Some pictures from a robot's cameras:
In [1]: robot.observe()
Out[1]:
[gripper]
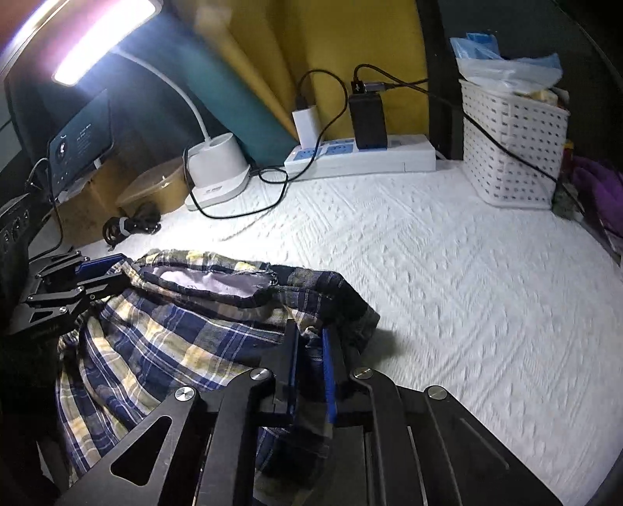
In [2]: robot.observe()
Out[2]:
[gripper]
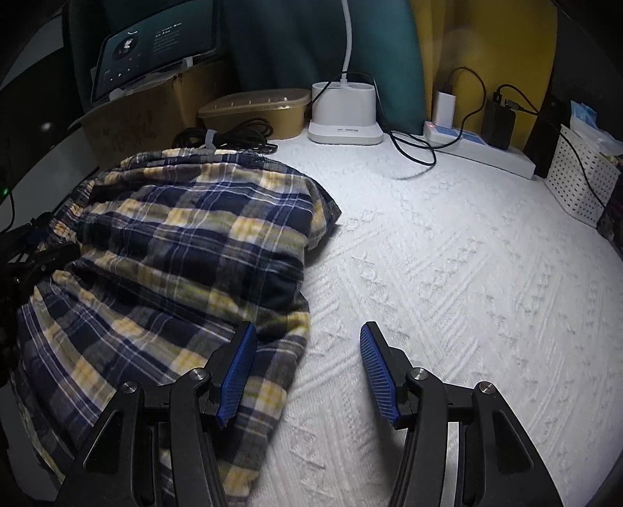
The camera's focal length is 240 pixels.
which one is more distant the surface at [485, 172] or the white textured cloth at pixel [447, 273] I think the surface at [485, 172].
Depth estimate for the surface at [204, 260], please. Looks like 11.6cm.
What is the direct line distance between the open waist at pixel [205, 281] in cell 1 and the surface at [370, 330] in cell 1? Around 10.7cm, point to point.
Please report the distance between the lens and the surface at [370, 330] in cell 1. The depth is 13.1cm.
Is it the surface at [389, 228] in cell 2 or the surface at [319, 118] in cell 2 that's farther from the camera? I'd go with the surface at [319, 118] in cell 2.
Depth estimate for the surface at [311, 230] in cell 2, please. I'd say 14.1cm.
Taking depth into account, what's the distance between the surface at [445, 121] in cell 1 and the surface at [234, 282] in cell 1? Roughly 29.4cm.
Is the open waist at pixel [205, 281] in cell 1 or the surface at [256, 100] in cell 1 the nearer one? The nearer one is the open waist at pixel [205, 281] in cell 1.
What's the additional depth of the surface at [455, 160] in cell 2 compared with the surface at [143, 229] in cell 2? By about 13.4cm.
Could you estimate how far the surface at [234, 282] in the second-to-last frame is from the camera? Roughly 14.1cm.
